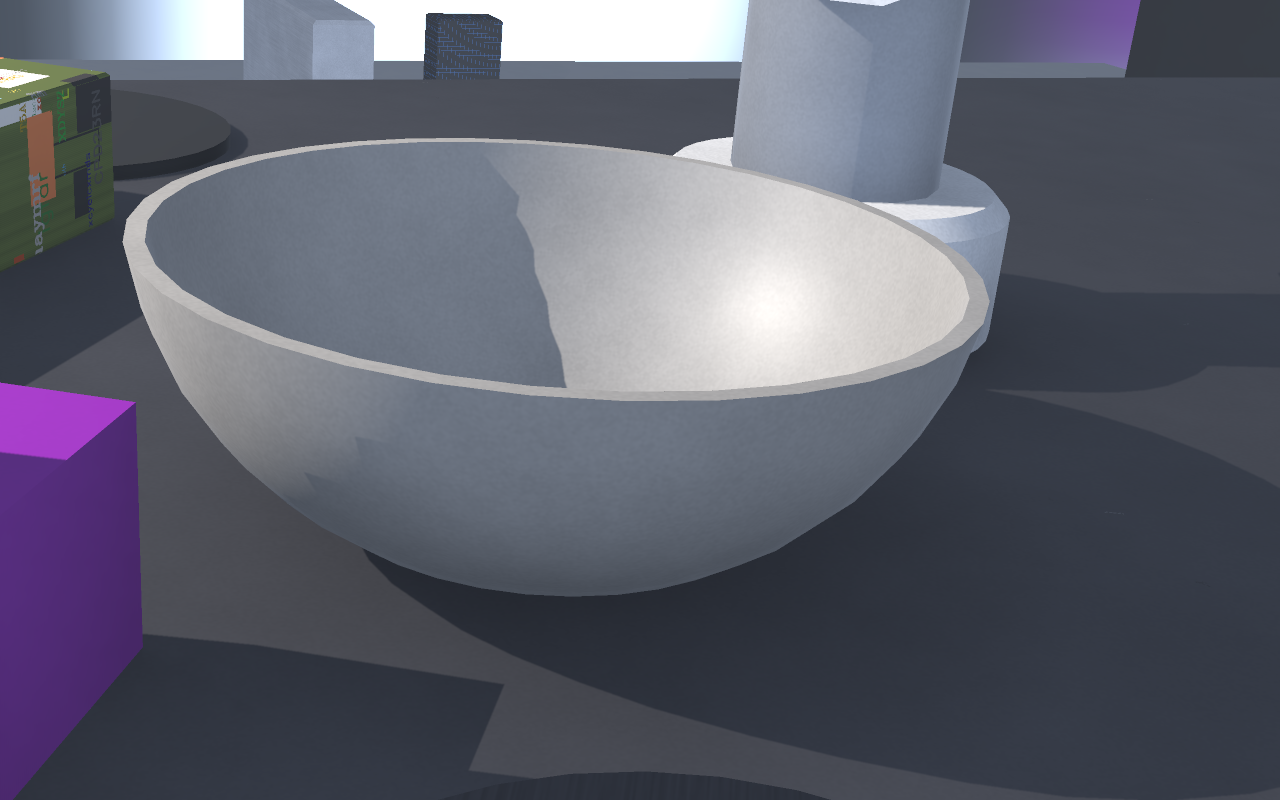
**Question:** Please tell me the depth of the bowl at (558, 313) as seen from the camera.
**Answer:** 30.4 cm

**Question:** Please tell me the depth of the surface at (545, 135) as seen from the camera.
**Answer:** 52.0 cm

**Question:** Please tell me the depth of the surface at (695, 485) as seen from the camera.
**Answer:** 19.8 cm

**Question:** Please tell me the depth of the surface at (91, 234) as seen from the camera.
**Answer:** 37.9 cm

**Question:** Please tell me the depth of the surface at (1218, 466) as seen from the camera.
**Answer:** 31.0 cm

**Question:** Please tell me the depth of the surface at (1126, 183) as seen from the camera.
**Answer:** 53.4 cm

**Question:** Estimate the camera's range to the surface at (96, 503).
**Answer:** 19.4 cm

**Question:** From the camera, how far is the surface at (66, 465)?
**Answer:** 18.4 cm

